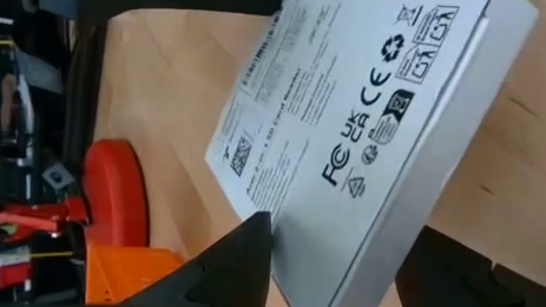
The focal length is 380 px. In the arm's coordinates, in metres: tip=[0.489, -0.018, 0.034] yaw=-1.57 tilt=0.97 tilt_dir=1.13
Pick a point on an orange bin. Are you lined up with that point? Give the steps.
Orange bin: at (123, 267)
Spot straight below the gripper: (328, 236)
Offset right in the image ≈ -0.179 m
Offset up in the image ≈ -0.041 m
Image right, in the arm's axes = (cos(yaw), sin(yaw)) = (cos(-1.57), sin(-1.57)) = (0.001, -1.000)
Image up, in the arm's axes = (-sin(yaw), cos(yaw)) = (1.000, 0.001)
Move = offset right × image right + offset up × image up = -0.179 × (0.001, -1.000) + (-0.041) × (1.000, 0.001) = (-0.041, 0.179) m
New position = tip + move = (0.489, -0.018) + (-0.041, 0.179) = (0.448, 0.161) m
Length of the move = √((-0.041)² + 0.179²) = 0.184 m
Lined up (within 0.02 m)? 0.184 ≥ 0.02, so no
